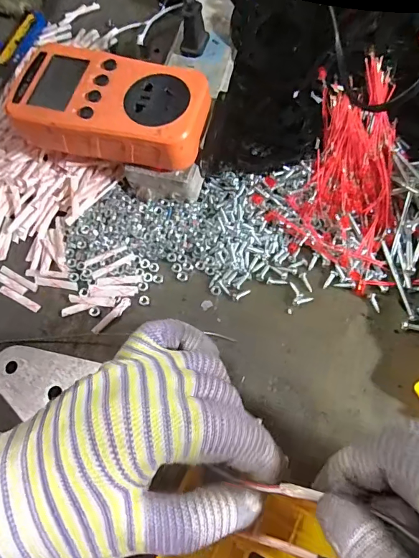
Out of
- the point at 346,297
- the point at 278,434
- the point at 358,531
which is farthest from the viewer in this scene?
the point at 346,297

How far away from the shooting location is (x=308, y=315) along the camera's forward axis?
0.27 metres

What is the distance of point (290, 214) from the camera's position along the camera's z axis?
282 millimetres

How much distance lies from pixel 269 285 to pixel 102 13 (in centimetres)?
30.7

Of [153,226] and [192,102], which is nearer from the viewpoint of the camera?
[192,102]

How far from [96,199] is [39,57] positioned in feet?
0.33

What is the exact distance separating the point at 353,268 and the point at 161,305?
5.30 inches

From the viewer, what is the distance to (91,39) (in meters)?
0.36

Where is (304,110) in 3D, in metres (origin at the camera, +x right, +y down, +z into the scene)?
(0.071, -0.125, 0.295)

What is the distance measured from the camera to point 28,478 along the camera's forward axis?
17.2 centimetres

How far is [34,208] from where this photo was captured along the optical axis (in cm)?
29.5

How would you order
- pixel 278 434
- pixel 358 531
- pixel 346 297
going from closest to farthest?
pixel 358 531, pixel 278 434, pixel 346 297

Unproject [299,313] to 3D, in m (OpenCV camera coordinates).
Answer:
(0.061, 0.024, 0.270)

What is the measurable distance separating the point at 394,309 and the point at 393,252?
0.130 ft

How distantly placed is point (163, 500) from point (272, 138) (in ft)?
0.80

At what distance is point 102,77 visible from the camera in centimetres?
26.0

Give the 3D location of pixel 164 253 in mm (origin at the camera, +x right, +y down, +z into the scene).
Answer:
(-32, -18, 285)

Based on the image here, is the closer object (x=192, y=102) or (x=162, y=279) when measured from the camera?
(x=192, y=102)

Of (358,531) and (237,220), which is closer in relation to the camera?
(358,531)

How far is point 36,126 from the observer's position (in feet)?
0.85

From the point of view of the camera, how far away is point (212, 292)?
27.7 cm

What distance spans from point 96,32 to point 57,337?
279 mm

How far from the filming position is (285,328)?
0.27 metres
